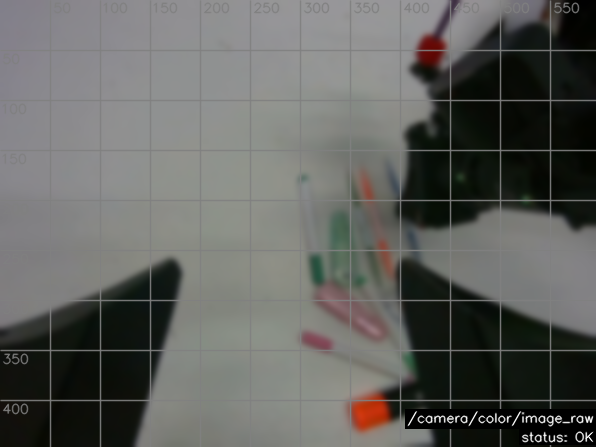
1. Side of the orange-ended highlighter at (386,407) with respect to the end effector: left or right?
right
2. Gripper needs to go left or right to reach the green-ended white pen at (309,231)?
right
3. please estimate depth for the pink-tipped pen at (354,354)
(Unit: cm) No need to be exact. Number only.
37
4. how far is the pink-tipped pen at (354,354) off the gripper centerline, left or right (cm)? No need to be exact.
6 to the right
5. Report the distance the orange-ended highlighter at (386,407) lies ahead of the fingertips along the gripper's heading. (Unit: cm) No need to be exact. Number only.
2
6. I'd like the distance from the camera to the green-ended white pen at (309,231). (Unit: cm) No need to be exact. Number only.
40
